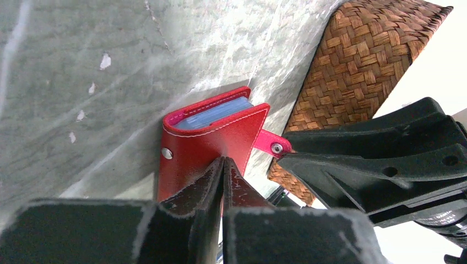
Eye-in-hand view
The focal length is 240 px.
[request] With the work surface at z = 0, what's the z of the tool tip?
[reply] 0.021 metres
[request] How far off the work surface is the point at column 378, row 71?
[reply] 0.060 metres
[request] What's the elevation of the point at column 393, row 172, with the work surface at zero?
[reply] 0.108 metres
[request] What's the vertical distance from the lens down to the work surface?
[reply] 0.074 metres
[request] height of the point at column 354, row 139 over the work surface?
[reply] 0.076 metres
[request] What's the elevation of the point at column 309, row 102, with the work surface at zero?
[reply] 0.016 metres
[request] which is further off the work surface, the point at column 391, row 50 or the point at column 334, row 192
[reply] The point at column 334, row 192
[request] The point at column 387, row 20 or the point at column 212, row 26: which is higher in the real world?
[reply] The point at column 387, row 20
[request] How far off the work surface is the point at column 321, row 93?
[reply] 0.024 metres
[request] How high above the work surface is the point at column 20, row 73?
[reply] 0.000 metres
